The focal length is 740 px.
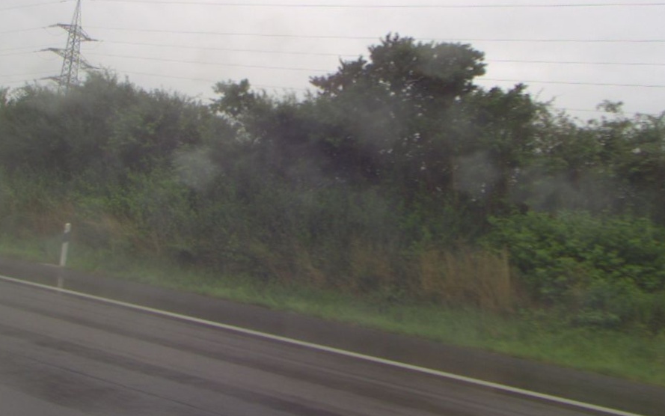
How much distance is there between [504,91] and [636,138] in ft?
11.0

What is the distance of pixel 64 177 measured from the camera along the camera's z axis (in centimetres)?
2522

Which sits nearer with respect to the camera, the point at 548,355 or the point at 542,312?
the point at 548,355

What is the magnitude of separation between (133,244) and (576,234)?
11.6m

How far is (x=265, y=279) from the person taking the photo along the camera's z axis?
18.7 metres

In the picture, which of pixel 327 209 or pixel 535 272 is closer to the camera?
pixel 535 272

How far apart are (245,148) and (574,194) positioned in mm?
9912

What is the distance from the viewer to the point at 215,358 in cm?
802

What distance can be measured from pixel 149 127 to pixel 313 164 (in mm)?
5684

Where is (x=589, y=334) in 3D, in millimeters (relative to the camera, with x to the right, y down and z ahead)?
(5040, 2432, 15241)

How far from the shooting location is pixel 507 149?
20.3 metres

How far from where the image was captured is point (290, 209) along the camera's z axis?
2137cm

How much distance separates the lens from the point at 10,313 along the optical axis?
907 cm

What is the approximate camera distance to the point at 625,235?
1739cm

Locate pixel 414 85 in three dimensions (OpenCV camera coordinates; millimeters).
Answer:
(2092, -3101, 19873)

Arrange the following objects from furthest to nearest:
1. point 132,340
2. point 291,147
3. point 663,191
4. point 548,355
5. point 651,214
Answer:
point 291,147, point 663,191, point 651,214, point 548,355, point 132,340

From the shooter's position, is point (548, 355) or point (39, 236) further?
point (39, 236)

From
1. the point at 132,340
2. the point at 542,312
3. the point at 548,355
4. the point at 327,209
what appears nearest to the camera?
the point at 132,340

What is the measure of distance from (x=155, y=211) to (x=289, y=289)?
662 cm

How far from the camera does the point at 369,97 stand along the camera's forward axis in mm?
19803

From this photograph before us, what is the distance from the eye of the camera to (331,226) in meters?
20.2

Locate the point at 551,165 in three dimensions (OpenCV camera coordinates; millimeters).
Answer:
(5432, -1013, 19279)

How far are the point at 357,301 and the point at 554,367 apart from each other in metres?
5.99
